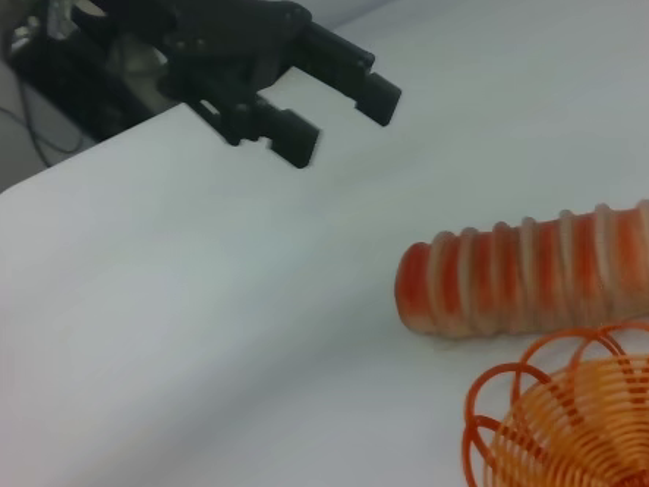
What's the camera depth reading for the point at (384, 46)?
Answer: Estimated at 79.4 cm.
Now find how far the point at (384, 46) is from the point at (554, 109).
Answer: I'd say 24.1 cm.
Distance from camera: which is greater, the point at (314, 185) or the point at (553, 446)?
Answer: It's the point at (314, 185).
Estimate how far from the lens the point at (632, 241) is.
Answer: I'd estimate 40.6 cm.
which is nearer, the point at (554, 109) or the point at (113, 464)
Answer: That's the point at (113, 464).
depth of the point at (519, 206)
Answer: The point at (519, 206) sits about 52.1 cm away.
